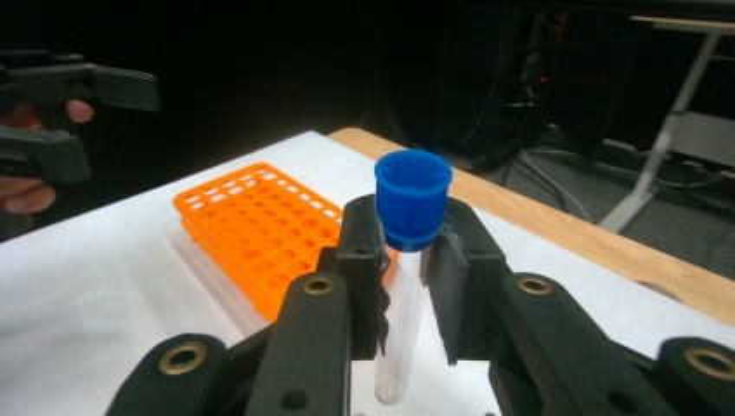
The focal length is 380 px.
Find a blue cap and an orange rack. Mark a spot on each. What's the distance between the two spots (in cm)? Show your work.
Blue cap: at (411, 170), depth ≈ 7.1 cm
Orange rack: at (260, 222), depth ≈ 38.4 cm
Offset in the image plane ≈ 11.8 cm
Depth offset = 38.4 − 7.1 = 31.3 cm
Straight-line distance = √(offset in the image plane² + depth offset²) = √(11.8² + 31.3²) = 33.5 cm
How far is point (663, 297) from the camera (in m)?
0.353
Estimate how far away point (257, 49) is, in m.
1.216
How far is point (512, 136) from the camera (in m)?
1.817
